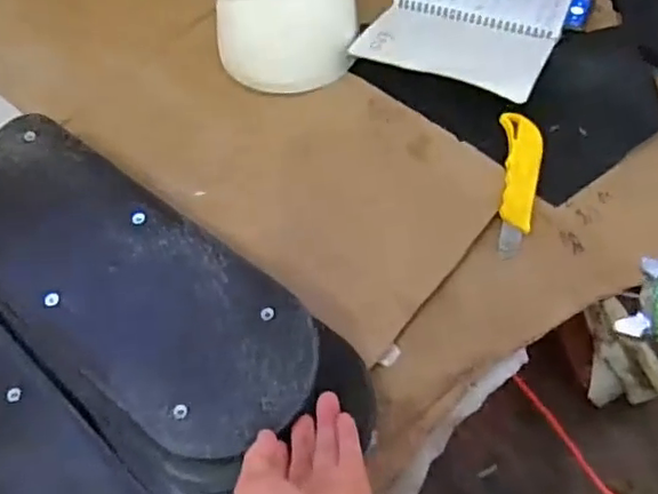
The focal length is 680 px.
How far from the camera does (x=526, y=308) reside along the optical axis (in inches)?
24.90

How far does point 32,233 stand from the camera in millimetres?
631

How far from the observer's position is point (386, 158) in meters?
0.70

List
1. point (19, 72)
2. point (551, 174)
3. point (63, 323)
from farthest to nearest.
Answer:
1. point (19, 72)
2. point (551, 174)
3. point (63, 323)

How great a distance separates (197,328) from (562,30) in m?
0.52

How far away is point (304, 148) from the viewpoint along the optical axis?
73.2cm

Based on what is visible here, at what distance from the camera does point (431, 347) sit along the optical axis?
60.3 centimetres

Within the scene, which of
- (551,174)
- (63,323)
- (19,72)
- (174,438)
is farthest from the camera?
(19,72)

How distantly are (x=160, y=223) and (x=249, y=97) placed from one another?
213mm

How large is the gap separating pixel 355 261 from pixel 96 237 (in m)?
0.24

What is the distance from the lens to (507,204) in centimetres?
65.9

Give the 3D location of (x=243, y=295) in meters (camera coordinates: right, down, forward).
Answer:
(-0.071, 0.040, 0.581)

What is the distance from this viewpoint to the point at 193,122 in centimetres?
75.2

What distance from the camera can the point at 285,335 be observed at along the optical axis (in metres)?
0.56

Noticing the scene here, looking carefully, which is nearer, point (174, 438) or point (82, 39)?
point (174, 438)

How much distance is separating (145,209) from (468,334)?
31.3cm

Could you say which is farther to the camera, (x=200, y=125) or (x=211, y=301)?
(x=200, y=125)

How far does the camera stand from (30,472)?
21.77 inches

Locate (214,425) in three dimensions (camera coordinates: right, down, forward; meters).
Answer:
(-0.087, 0.135, 0.540)

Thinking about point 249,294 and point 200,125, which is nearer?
point 249,294

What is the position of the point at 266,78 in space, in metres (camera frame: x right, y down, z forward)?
(-0.070, -0.189, 0.755)

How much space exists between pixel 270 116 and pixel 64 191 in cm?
23.0

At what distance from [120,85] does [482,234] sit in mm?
449
